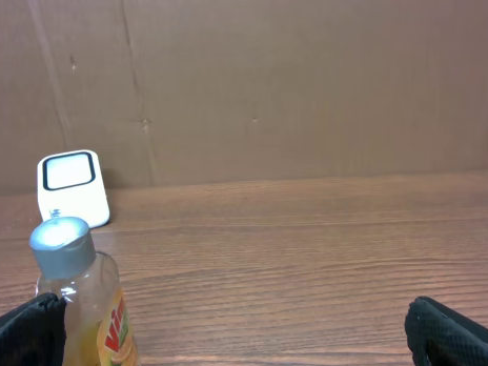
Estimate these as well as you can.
How far forward of the tool tip is the bottle, along the tool axis? Use a full sentence. Counting only the direction the gripper points, the bottle is ahead of the jaw tips by 8.0 cm.
I need to line up with the bottle. How far sideways? Use a full sentence. The lateral move that lines the hand up with the bottle is 9.2 cm left.
